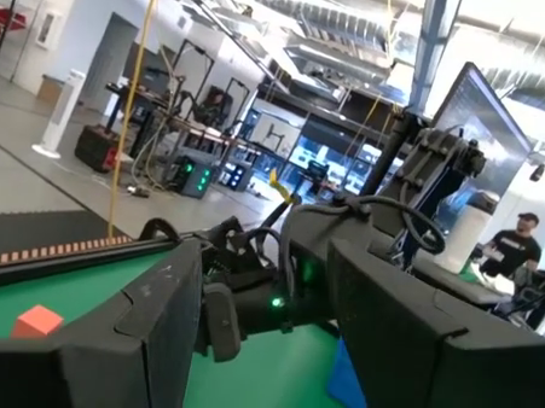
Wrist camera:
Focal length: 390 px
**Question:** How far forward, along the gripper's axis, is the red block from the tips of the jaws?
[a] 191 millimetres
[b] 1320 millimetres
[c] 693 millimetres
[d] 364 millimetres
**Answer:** [a]

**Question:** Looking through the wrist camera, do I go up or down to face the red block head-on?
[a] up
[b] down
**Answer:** [b]

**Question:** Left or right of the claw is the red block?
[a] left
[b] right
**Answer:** [a]

